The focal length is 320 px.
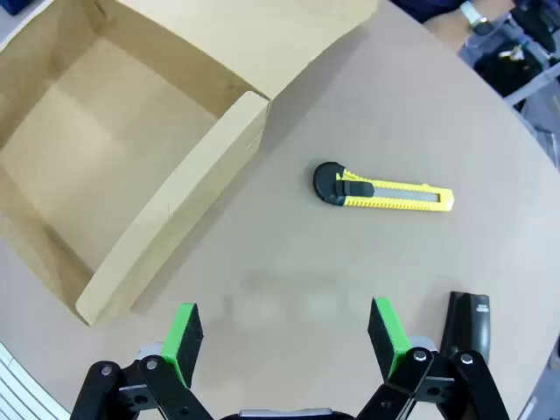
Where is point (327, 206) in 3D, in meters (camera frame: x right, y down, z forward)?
(0.041, -0.010, 0.278)

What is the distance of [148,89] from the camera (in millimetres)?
268

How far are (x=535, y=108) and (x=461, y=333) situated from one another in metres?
2.024

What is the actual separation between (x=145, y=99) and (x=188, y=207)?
0.141m

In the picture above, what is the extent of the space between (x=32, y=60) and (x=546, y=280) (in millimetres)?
650

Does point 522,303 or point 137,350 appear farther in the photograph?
point 522,303

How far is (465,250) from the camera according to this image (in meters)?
0.294

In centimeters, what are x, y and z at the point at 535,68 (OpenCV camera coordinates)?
(151.2, -88.4, 129.4)

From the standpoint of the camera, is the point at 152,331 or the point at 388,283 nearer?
the point at 152,331

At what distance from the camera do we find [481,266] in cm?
29.5

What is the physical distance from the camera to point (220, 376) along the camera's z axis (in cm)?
24.1

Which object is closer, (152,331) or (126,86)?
(152,331)

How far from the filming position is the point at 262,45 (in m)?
0.203

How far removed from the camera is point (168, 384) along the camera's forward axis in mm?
91

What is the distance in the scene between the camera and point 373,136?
0.297 metres

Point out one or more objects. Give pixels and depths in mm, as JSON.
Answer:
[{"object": "slim yellow-and-black utility knife", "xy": [385, 193], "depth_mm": 281}, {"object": "small black stapler", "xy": [464, 326], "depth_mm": 253}]

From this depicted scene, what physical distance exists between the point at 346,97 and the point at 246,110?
15.1cm

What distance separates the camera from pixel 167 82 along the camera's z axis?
0.893 feet
